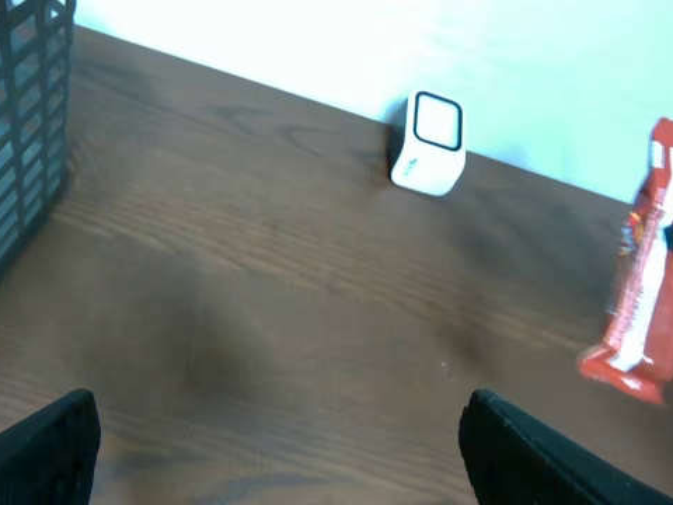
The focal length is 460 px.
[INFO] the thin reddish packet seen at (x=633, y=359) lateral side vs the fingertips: Right.
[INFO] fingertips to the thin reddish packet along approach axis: 0.148 m.
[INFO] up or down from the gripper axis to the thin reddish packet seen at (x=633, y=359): Down.
